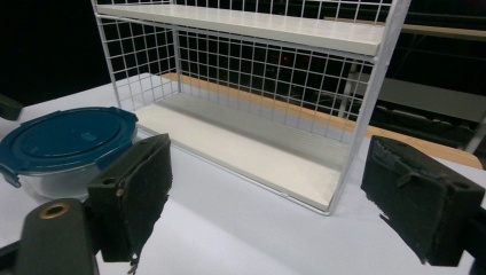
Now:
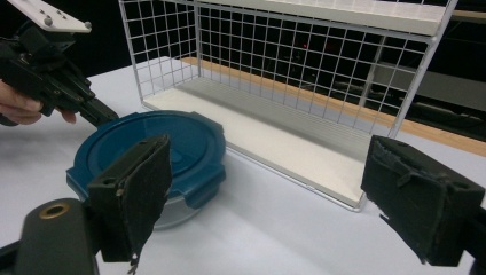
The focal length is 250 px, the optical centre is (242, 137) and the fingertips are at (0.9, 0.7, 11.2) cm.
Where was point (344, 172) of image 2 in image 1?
[316, 179]
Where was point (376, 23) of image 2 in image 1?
[330, 45]
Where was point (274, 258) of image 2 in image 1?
[248, 261]
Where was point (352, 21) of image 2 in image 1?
[309, 43]
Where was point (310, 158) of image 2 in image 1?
[284, 167]
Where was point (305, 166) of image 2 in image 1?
[279, 175]
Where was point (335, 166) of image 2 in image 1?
[308, 174]
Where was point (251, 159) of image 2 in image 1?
[228, 170]
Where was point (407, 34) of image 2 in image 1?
[355, 54]
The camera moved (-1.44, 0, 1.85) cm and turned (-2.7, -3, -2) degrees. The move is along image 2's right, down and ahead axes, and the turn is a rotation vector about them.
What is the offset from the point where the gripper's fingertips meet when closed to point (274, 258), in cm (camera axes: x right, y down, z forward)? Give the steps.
In image 1: (248, 261)
Lens distortion: small
With the camera's turn undone = (248, 261) rotated by (2.7, 3, 2) degrees = (257, 247)
Shift in x = 257 - 274 = -17 px
Pixels from centre = 257 - 242 = 15 px
Depth = (focal length × move right - pixels from centre × move ahead) / shift = (250 × (-1.44) - 15 × 1.85) / (-17) = (-360 - 27.75) / (-17) = -387.75 / (-17) = 22.8 cm
Right of the camera = (x - centre x) × depth / focal length = (274 - 242) × 22.8 / 250 = 2.9 cm
Down from the camera = (y - centre y) × depth / focal length = (258 - 137) × 22.8 / 250 = 11.0 cm
From the fingertips = (right, down, depth) - fingertips = (2.9, 11.0, 22.8) - (0.9, 0.7, 11.2) = (2.0, 10.3, 11.6) cm
Between the fingers? no
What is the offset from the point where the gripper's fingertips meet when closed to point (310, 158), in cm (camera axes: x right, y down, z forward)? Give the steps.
In image 1: (284, 167)
Lens distortion: small
With the camera's turn undone = (284, 167) rotated by (2.7, 3, 2) degrees = (296, 157)
Shift in x = 296 - 310 = -14 px
Pixels from centre = 296 - 242 = 54 px
Depth = (focal length × move right - pixels from centre × move ahead) / shift = (250 × (-1.44) - 54 × 1.85) / (-14) = (-360 - 99.9) / (-14) = -459.9 / (-14) = 32.9 cm
Right of the camera = (x - centre x) × depth / focal length = (310 - 242) × 32.9 / 250 = 8.9 cm
Down from the camera = (y - centre y) × depth / focal length = (158 - 137) × 32.9 / 250 = 2.8 cm
From the fingertips = (right, down, depth) - fingertips = (8.9, 2.8, 32.9) - (0.9, 0.7, 11.2) = (8.0, 2.1, 21.7) cm
Between the fingers? no
